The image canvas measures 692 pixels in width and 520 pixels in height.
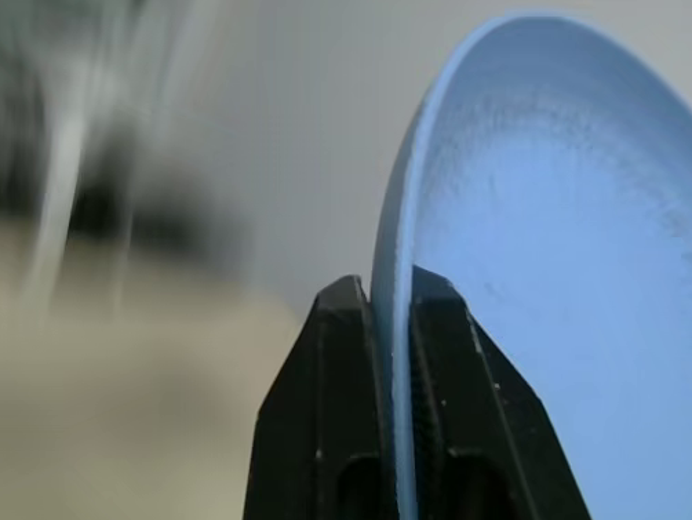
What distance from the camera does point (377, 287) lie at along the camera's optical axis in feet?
0.272

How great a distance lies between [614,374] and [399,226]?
105mm

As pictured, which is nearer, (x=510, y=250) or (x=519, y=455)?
(x=519, y=455)

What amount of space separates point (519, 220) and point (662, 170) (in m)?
0.080

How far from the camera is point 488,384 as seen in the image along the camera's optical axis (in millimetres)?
66

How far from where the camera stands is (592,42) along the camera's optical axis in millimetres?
154

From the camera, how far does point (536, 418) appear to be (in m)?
0.064

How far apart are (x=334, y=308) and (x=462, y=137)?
0.241 ft

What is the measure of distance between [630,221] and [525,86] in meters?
0.062

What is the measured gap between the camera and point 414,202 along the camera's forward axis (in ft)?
0.269

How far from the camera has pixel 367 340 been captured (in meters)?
0.072

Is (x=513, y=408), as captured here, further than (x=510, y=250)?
No

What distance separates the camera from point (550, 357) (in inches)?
5.33

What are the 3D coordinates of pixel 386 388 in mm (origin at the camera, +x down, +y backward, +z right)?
(17, -72, 5)

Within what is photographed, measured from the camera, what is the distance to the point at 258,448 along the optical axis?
6.1 cm

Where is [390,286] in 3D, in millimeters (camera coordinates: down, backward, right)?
(4, -77, 6)

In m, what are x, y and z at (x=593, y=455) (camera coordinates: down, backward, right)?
(0.048, -0.135, 0.060)

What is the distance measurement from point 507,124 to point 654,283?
3.11 inches

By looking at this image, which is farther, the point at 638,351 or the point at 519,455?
the point at 638,351

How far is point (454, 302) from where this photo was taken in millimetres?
74
